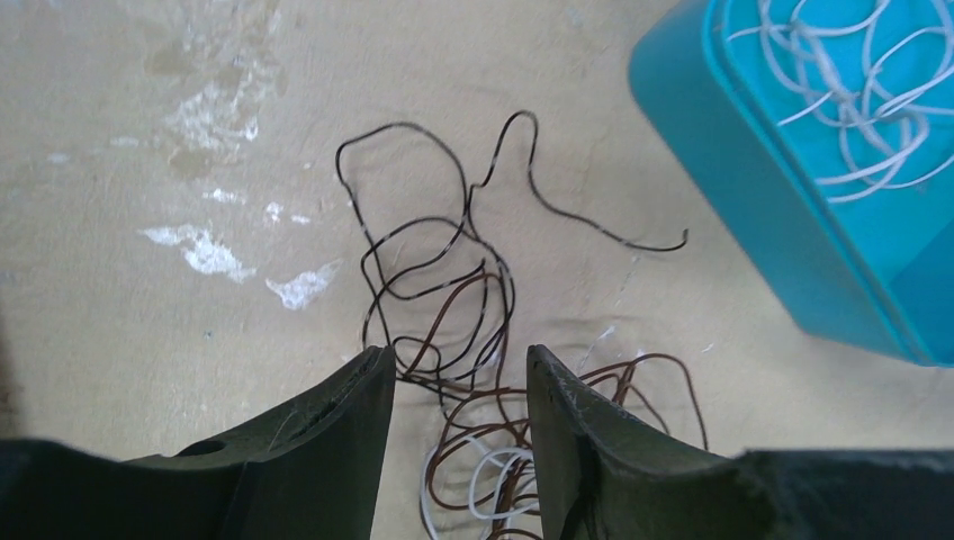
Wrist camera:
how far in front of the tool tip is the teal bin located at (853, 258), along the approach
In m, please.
Approximately 0.048 meters.
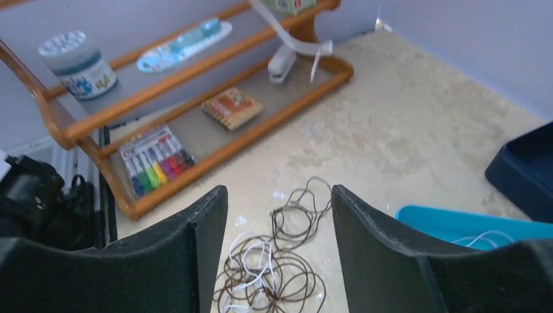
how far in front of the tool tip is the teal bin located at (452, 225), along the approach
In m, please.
Approximately 0.073 meters.
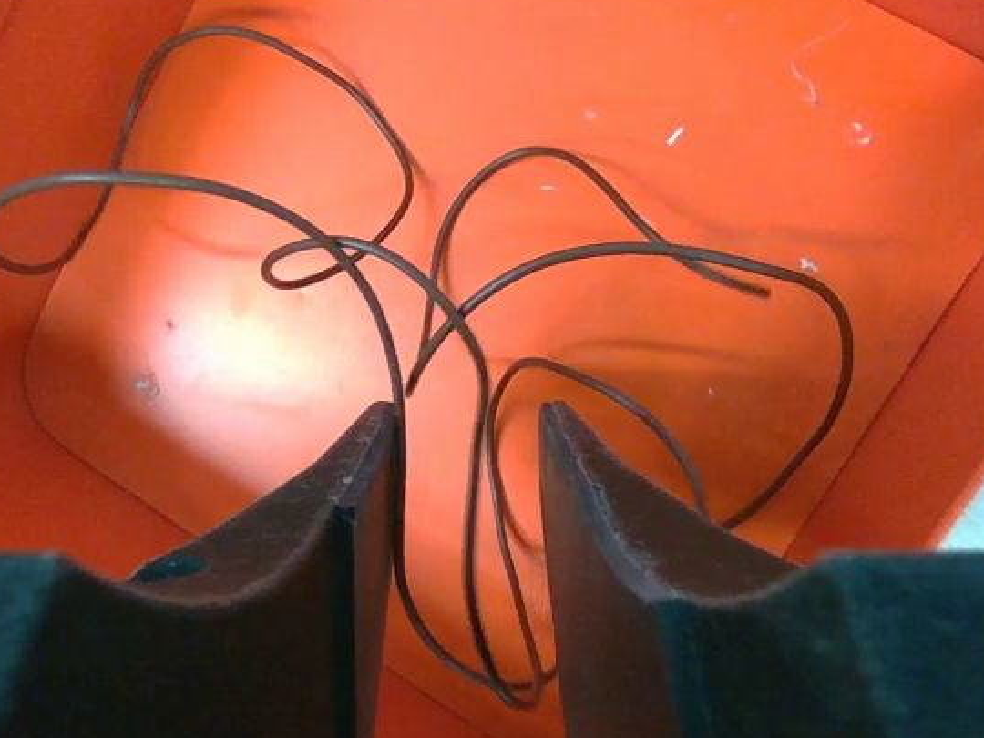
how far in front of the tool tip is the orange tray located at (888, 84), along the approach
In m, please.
Approximately 0.062 meters.
